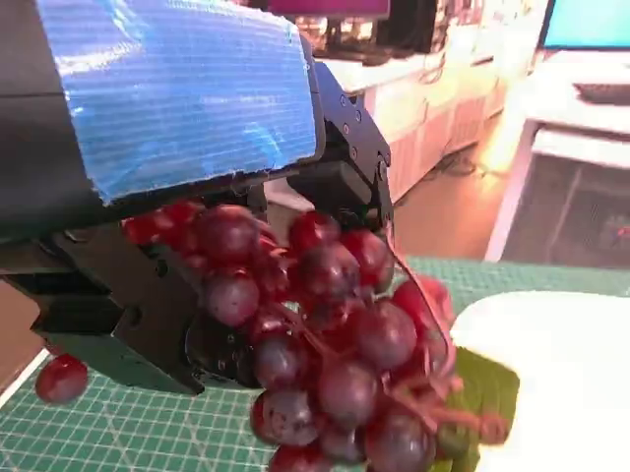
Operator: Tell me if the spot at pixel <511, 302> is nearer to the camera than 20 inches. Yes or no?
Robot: Yes.
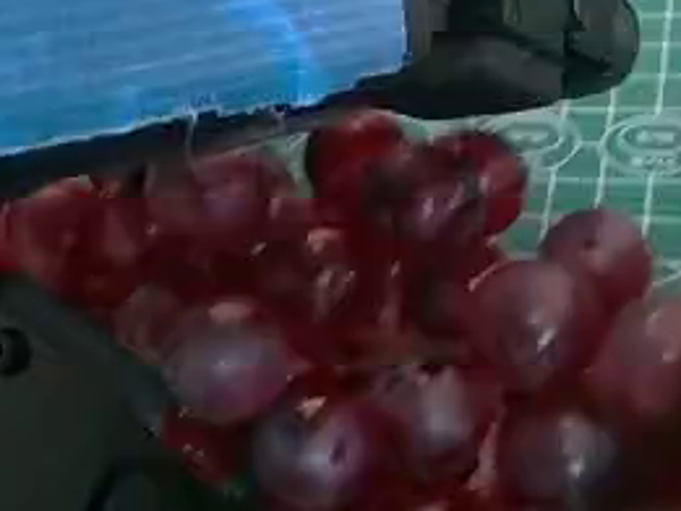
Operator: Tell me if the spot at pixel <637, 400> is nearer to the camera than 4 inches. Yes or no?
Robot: No.
